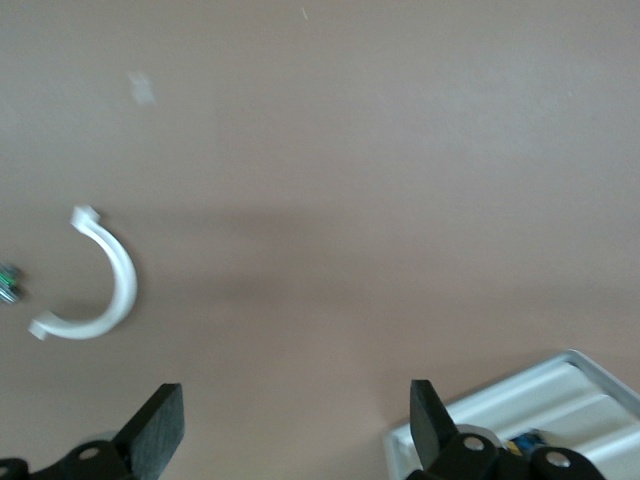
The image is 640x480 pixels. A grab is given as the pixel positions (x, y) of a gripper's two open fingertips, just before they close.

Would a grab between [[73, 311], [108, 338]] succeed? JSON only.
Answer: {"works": false, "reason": "slips"}

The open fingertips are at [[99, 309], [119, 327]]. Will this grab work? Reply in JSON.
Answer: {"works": true}

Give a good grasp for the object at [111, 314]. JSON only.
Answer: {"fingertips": [[111, 291], [136, 303]]}

